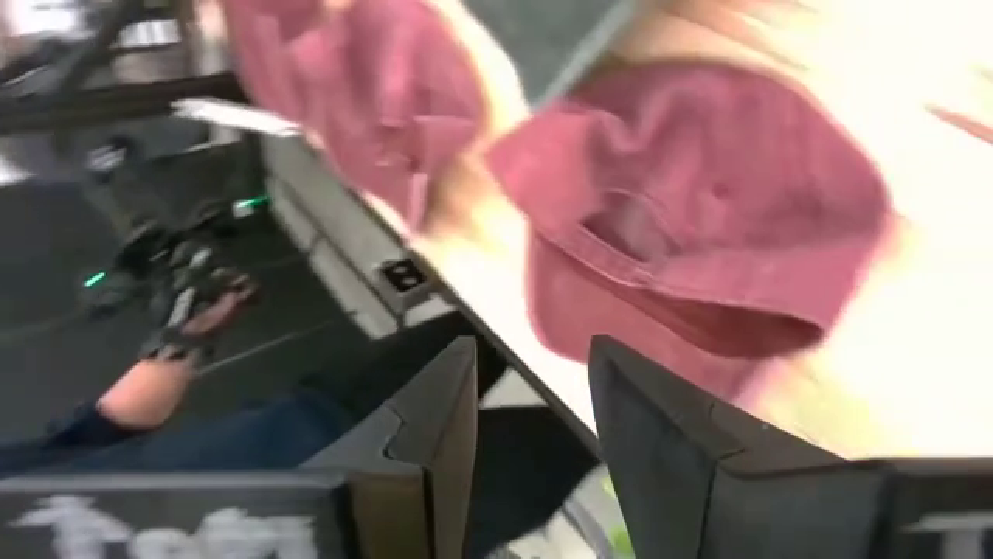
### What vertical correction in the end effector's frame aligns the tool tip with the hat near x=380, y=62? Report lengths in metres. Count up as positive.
0.076

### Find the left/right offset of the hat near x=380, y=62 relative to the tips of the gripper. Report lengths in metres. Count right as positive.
-0.105

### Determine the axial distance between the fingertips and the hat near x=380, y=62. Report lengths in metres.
0.350

